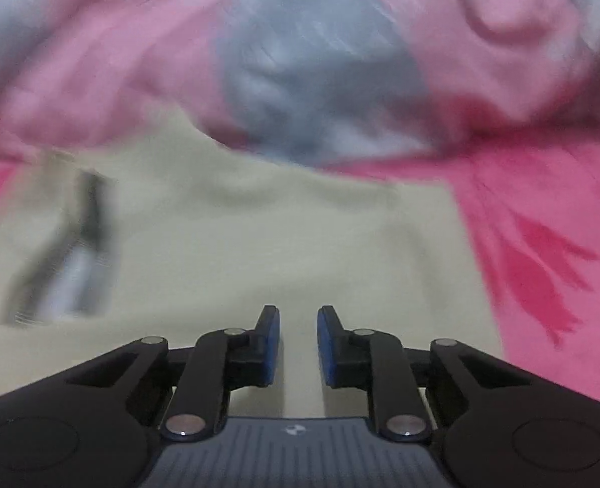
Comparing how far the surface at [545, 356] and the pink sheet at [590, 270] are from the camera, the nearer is the surface at [545, 356].
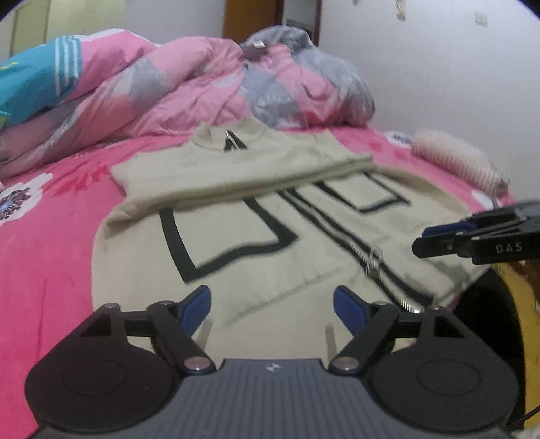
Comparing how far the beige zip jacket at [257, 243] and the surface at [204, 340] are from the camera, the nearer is the surface at [204, 340].
